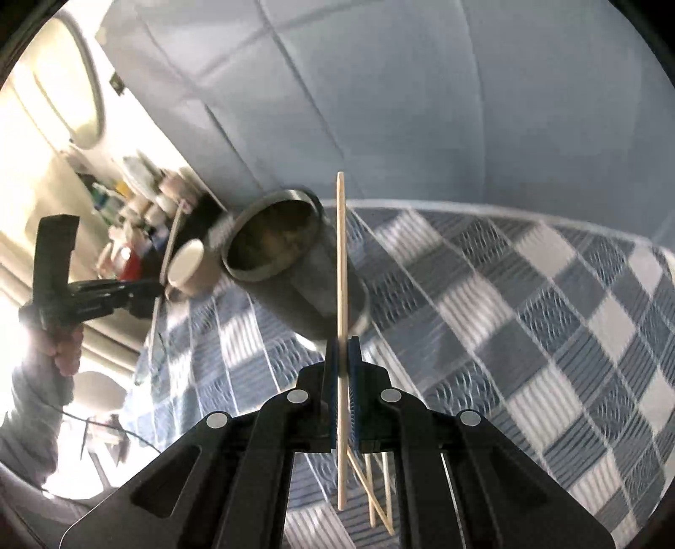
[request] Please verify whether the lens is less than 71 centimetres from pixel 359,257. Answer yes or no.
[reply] Yes.
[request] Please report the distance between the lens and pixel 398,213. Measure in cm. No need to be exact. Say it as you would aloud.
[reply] Forty centimetres.
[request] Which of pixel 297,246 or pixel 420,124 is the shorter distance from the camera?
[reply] Pixel 297,246.
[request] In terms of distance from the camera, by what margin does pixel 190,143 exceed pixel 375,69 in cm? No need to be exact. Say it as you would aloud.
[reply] Twenty-one centimetres.
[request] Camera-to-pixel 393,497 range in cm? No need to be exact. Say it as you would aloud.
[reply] Twenty centimetres.
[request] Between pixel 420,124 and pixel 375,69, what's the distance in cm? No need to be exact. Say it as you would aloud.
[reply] Nine centimetres.
